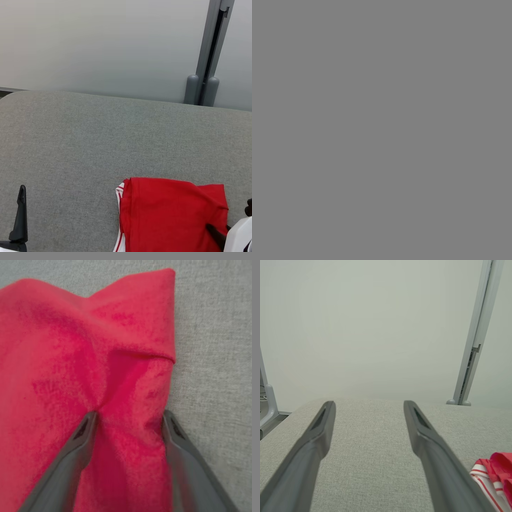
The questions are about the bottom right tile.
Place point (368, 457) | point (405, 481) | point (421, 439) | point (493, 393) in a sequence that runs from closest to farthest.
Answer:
1. point (421, 439)
2. point (405, 481)
3. point (368, 457)
4. point (493, 393)

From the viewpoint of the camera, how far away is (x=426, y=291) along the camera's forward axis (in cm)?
68.5

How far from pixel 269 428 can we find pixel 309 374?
0.402m

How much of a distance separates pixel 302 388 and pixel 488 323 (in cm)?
89.9

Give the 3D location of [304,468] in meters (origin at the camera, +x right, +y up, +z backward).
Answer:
(-0.031, -0.031, -0.060)

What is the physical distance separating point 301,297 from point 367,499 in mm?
802

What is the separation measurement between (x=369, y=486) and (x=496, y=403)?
2.640 feet

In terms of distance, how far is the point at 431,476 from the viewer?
0.067 m

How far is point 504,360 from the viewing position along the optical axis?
75.6 cm

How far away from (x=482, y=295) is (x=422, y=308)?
0.735ft

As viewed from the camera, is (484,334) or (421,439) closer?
(421,439)

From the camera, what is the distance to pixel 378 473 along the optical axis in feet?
0.815

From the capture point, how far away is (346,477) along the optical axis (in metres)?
0.238

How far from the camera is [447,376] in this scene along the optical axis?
2.624 feet

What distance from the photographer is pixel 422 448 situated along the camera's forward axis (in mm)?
75

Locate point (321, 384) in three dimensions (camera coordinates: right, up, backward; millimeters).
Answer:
(-327, 10, -853)

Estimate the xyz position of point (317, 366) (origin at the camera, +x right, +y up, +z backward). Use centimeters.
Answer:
(-33.5, 9.3, -82.1)

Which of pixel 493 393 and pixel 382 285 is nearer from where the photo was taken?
pixel 382 285

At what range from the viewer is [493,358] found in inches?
29.79

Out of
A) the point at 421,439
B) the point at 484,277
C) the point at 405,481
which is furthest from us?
the point at 484,277

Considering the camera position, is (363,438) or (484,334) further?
(484,334)

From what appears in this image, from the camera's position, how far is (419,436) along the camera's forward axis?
7.7 centimetres

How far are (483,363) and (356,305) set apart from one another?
1.950 ft
